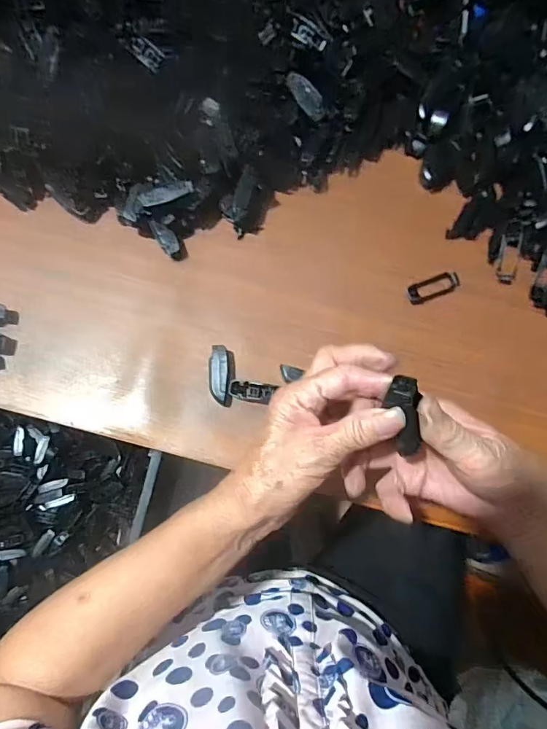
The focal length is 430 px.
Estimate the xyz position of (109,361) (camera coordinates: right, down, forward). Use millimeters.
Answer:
(-161, -1, 409)

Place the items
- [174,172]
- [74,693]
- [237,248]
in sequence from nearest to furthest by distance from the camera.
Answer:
1. [74,693]
2. [174,172]
3. [237,248]

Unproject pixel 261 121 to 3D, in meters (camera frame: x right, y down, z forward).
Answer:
(-0.013, -0.229, 0.435)

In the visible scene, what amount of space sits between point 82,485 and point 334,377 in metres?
0.63

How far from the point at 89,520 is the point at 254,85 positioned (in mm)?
683

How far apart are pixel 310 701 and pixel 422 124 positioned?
1.717 feet

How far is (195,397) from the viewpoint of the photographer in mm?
410

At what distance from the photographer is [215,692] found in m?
0.26

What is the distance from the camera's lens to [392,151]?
1.579 ft

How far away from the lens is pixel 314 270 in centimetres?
44.7

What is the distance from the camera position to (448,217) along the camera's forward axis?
1.528ft

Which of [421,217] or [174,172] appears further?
[421,217]

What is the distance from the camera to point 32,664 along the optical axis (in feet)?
0.81

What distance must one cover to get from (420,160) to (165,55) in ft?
0.88

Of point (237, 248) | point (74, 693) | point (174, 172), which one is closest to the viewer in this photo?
point (74, 693)

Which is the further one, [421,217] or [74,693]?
[421,217]

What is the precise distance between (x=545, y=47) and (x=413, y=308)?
277 millimetres

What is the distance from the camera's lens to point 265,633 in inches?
12.72

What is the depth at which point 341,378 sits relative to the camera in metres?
0.26

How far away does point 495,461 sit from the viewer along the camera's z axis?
0.25 m

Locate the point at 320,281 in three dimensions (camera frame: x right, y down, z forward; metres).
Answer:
(0.046, -0.081, 0.443)

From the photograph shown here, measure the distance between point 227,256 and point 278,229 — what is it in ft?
0.20
